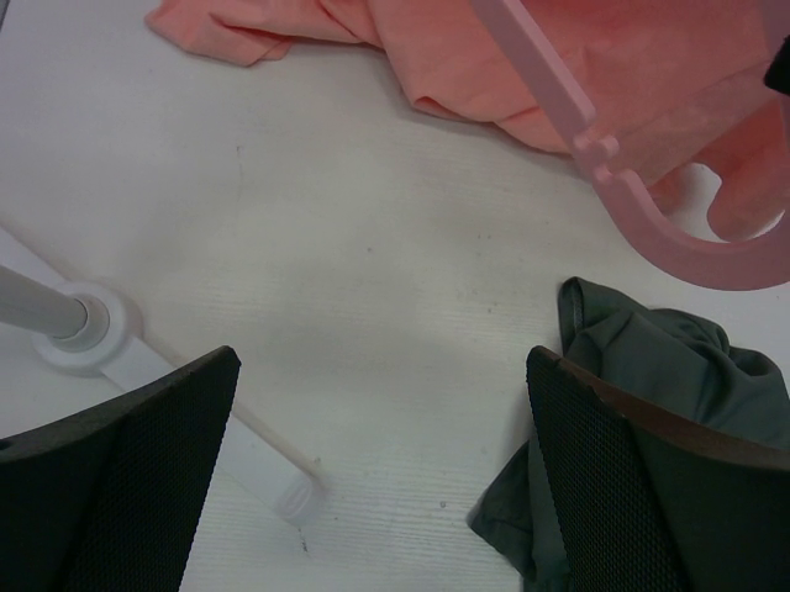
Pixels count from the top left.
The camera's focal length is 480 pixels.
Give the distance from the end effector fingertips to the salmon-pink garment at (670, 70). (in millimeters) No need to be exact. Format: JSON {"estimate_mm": 302}
